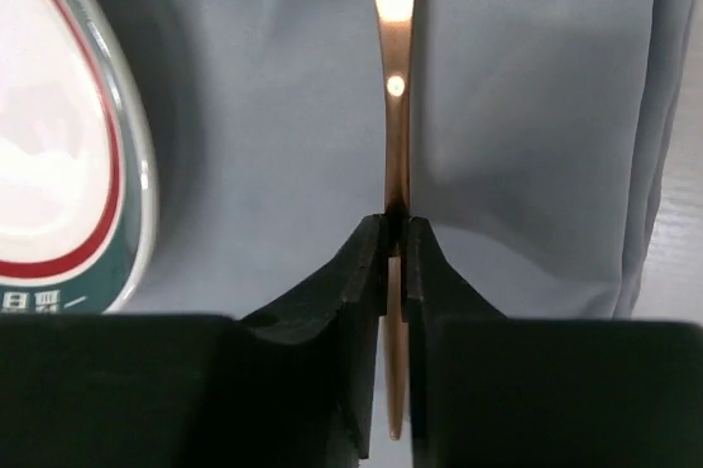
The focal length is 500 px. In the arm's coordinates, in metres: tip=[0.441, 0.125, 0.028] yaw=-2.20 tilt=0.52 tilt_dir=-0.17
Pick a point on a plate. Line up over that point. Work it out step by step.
Plate: pixel (51, 156)
Spot straight below the gripper: (397, 226)
Error right in the picture ≈ -0.129 m
Error up in the picture ≈ 0.010 m
Picture right, in the arm's axes = (cos(yaw), sin(yaw)) = (cos(-2.20), sin(-2.20)) = (-0.589, -0.808)
Picture up, in the arm's axes = (-sin(yaw), cos(yaw)) = (0.808, -0.589)
Move = error right * picture right + error up * picture up = -0.129 * (-0.589, -0.808) + 0.010 * (0.808, -0.589) = (0.084, 0.098) m
New position = tip + move = (0.441, 0.125) + (0.084, 0.098) = (0.525, 0.223) m
Length of the move = sqrt(0.084^2 + 0.098^2) = 0.129 m
Already lined up (within 0.02 m)? 0.129 >= 0.02, so no
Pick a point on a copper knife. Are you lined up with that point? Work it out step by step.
Copper knife: pixel (397, 55)
Spot straight below the gripper: (397, 226)
Error right in the picture ≈ 0.000 m
Error up in the picture ≈ 0.052 m
Picture right, in the arm's axes = (cos(yaw), sin(yaw)) = (cos(-2.20), sin(-2.20)) = (-0.589, -0.808)
Picture up, in the arm's axes = (-sin(yaw), cos(yaw)) = (0.808, -0.589)
Move = error right * picture right + error up * picture up = 0.000 * (-0.589, -0.808) + 0.052 * (0.808, -0.589) = (0.042, -0.031) m
New position = tip + move = (0.441, 0.125) + (0.042, -0.031) = (0.483, 0.094) m
Length of the move = sqrt(0.042^2 + (-0.031)^2) = 0.052 m
Lined up (within 0.02 m)? 0.052 >= 0.02, so no
